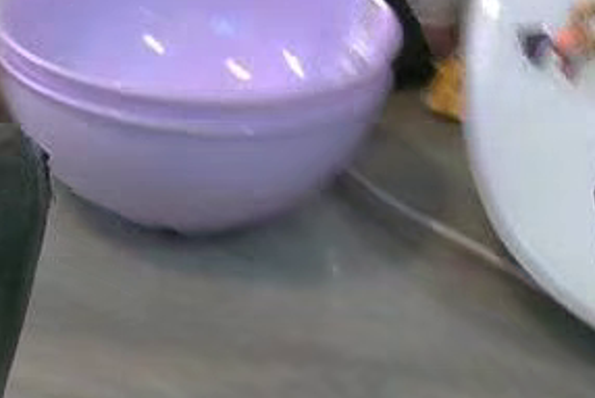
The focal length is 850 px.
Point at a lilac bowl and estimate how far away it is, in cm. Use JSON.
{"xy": [194, 76], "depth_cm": 33.2}
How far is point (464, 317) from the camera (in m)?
0.279
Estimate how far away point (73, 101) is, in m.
0.254
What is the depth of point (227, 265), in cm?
29.0
